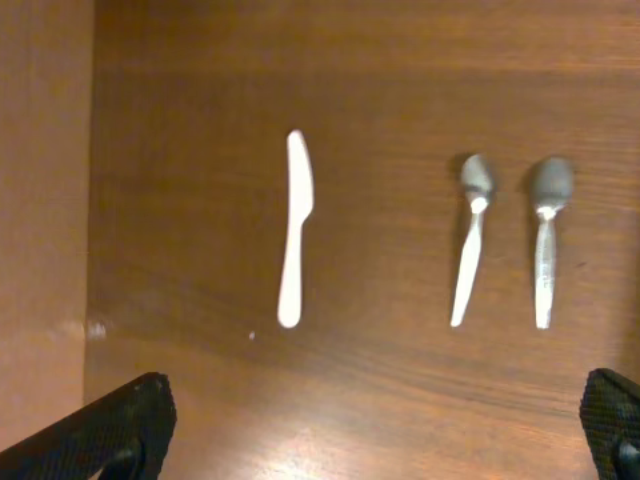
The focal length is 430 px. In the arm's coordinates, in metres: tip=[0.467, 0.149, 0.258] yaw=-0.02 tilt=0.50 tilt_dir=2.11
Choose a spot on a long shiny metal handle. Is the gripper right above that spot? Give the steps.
Long shiny metal handle: at (470, 254)
Going straight down, the gripper lands at: (472, 272)
Gap right in the picture ≈ -0.002 m
Gap up in the picture ≈ 0.014 m
Picture right, in the arm's axes = (cos(yaw), sin(yaw)) = (cos(-0.02), sin(-0.02)) = (1.000, -0.020)
Picture up, in the arm's axes = (-sin(yaw), cos(yaw)) = (0.020, 1.000)
Move = gap right × picture right + gap up × picture up = -0.002 × (1.000, -0.020) + 0.014 × (0.020, 1.000) = (-0.002, 0.014) m
New position = tip + move = (0.467, 0.149) + (-0.002, 0.014) = (0.465, 0.163) m
Length of the move = √((-0.002)² + 0.014²) = 0.014 m
Lined up (within 0.02 m)? 0.014 < 0.02, so yes
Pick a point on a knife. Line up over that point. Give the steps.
Knife: at (302, 192)
Going straight down, the gripper lands at: (472, 272)
Gap right in the picture ≈ -0.151 m
Gap up in the picture ≈ 0.066 m
Picture right, in the arm's axes = (cos(yaw), sin(yaw)) = (cos(-0.02), sin(-0.02)) = (1.000, -0.020)
Picture up, in the arm's axes = (-sin(yaw), cos(yaw)) = (0.020, 1.000)
Move = gap right × picture right + gap up × picture up = -0.151 × (1.000, -0.020) + 0.066 × (0.020, 1.000) = (-0.150, 0.069) m
New position = tip + move = (0.467, 0.149) + (-0.150, 0.069) = (0.317, 0.218) m
Length of the move = √((-0.150)² + 0.069²) = 0.165 m
Lined up before the move (within 0.02 m)? 0.165 ≥ 0.02, so no
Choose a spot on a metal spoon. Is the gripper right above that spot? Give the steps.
Metal spoon: at (554, 178)
Going straight down, the gripper lands at: (472, 272)
Gap right in the picture ≈ 0.061 m
Gap up in the picture ≈ 0.074 m
Picture right, in the arm's axes = (cos(yaw), sin(yaw)) = (cos(-0.02), sin(-0.02)) = (1.000, -0.020)
Picture up, in the arm's axes = (-sin(yaw), cos(yaw)) = (0.020, 1.000)
Move = gap right × picture right + gap up × picture up = 0.061 × (1.000, -0.020) + 0.074 × (0.020, 1.000) = (0.062, 0.073) m
New position = tip + move = (0.467, 0.149) + (0.062, 0.073) = (0.529, 0.222) m
Length of the move = √(0.062² + 0.073²) = 0.096 m
Lined up (within 0.02 m)? 0.096 ≥ 0.02, so no
